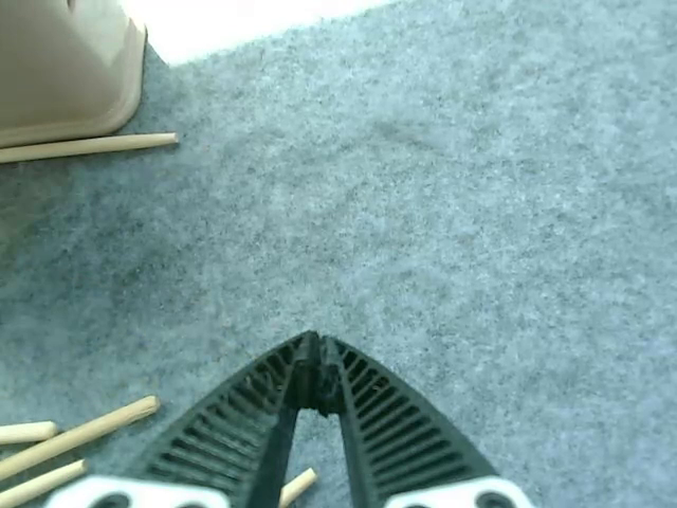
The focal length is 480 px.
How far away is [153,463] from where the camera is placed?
0.081m

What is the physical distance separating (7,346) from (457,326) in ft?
0.523

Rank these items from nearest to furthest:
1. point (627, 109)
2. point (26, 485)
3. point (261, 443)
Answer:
point (261, 443) → point (26, 485) → point (627, 109)

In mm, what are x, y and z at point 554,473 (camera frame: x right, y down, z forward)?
(61, 66, 144)

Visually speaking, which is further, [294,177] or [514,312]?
[294,177]

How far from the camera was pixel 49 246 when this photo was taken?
185 millimetres

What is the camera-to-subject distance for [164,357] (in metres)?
0.165

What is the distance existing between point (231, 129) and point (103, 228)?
6.4cm

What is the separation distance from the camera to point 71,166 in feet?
0.649

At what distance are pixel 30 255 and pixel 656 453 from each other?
0.227 meters

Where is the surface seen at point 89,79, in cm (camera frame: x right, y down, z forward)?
(-10.1, -6.8, 18.5)

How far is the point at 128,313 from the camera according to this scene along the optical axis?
0.172 metres

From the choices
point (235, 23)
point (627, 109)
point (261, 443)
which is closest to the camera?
point (261, 443)

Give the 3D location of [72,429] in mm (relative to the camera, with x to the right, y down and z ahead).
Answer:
(-92, 58, 158)

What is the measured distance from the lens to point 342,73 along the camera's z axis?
0.676ft

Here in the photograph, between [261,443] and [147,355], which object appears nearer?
[261,443]

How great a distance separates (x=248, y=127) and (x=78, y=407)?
121 millimetres

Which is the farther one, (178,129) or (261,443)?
(178,129)

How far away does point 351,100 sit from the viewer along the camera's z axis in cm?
20.0

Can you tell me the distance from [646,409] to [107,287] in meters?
0.188

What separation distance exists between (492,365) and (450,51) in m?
0.134

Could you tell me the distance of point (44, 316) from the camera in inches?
6.85

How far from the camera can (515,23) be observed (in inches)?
8.27
